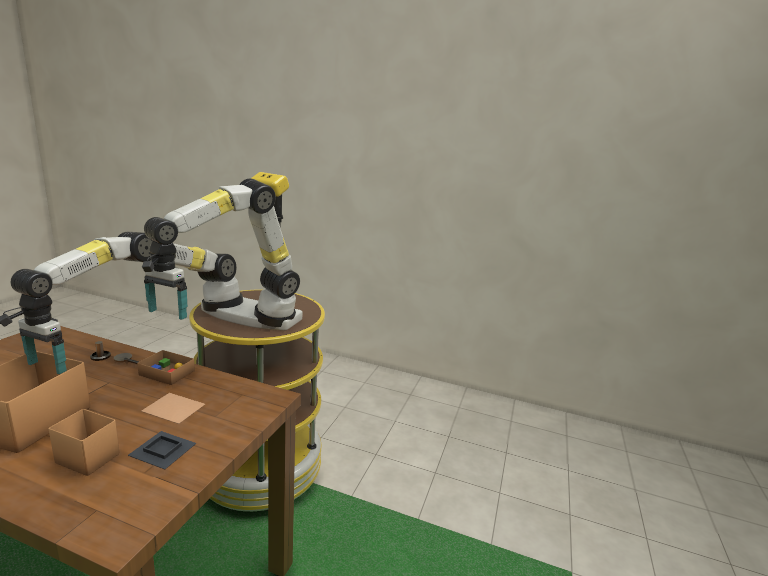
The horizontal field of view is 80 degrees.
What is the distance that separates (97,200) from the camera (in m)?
4.02

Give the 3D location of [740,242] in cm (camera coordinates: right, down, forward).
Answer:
(194.5, -24.8, 250.8)

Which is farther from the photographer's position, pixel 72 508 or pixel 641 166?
pixel 641 166

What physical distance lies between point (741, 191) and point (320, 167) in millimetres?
2493

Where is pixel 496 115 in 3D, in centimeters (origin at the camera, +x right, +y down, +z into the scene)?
(67.2, -103.0, 274.3)

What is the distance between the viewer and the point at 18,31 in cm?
377.0

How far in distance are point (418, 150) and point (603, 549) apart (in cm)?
237.4

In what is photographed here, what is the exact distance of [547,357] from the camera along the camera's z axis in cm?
305.3

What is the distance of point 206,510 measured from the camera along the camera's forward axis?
2.10m

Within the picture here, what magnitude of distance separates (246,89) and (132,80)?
1.04m

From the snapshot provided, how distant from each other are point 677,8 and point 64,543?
10.555ft

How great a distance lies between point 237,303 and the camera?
1.97 meters

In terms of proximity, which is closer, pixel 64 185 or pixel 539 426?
pixel 539 426

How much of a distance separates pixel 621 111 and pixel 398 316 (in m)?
1.87

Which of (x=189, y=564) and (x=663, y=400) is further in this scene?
(x=663, y=400)

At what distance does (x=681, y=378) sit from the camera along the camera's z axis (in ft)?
9.21

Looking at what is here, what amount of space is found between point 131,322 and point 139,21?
91.79 inches

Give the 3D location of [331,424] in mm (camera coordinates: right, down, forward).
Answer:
(-318, 826, 2780)

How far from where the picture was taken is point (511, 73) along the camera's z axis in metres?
2.65

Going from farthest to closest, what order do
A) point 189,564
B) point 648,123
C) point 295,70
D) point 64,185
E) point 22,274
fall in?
point 64,185 > point 295,70 > point 648,123 > point 189,564 > point 22,274

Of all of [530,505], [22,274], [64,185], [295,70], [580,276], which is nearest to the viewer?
[22,274]

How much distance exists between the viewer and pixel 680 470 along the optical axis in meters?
2.64

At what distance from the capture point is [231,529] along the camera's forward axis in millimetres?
2009
